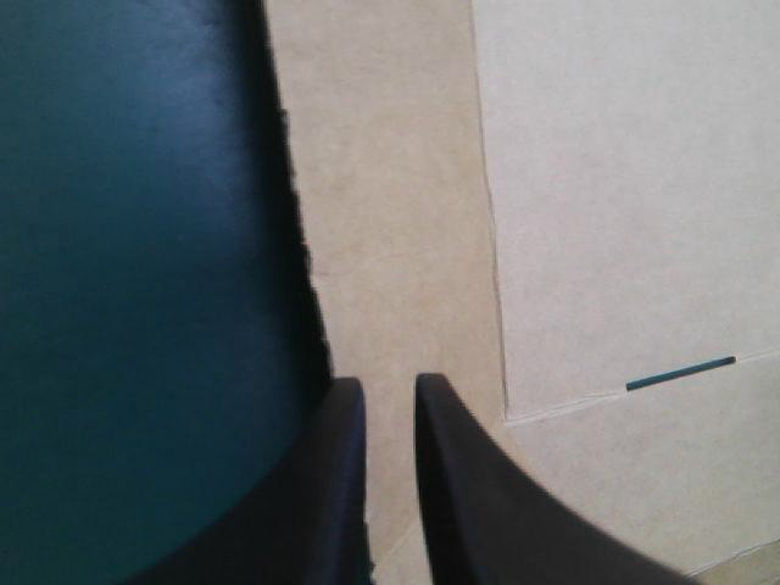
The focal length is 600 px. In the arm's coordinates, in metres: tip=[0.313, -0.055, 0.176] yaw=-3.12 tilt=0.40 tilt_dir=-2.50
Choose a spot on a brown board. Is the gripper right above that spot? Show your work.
Brown board: pixel (585, 184)
Where the gripper would land: (292, 313)
Offset right in the image ≈ 0.122 m
Offset up in the image ≈ 0.043 m
Image right, in the arm's axes = (cos(yaw), sin(yaw)) = (cos(-3.12), sin(-3.12)) = (-1.000, -0.022)
Image up, in the arm's axes = (-sin(yaw), cos(yaw)) = (0.022, -1.000)
Move = offset right × image right + offset up × image up = 0.122 × (-1.000, -0.022) + 0.043 × (0.022, -1.000) = (-0.121, -0.046) m
Target = tip + move = (0.313, -0.055) + (-0.121, -0.046) = (0.192, -0.101) m
Distance to move = √((-0.121)² + (-0.046)²) = 0.129 m
Lined up (within 0.02 m)? 0.129 ≥ 0.02, so no
